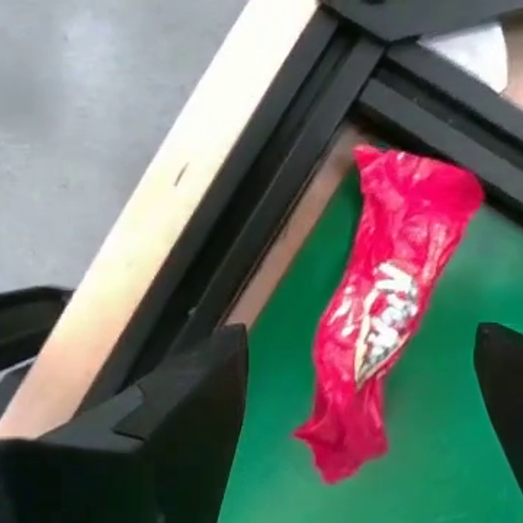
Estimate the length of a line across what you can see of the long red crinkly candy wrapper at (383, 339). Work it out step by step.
Actual size ≈ 8.3 cm
Opposite edges: (356, 470), (422, 159)
Size in the image = √((422 - 356)² + (470 - 159)²) = 318 px
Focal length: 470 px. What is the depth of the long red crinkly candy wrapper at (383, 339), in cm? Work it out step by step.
Distance = focal length × actual size / size in the image = 470 × 8.3 / 318 = 12.3 cm
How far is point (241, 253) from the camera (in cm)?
13.0
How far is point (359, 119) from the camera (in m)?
0.131
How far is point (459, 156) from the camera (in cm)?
12.2
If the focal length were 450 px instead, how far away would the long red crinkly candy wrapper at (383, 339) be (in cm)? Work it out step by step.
Distance = focal length × actual size / size in the image = 450 × 8.3 / 318 = 11.7 cm
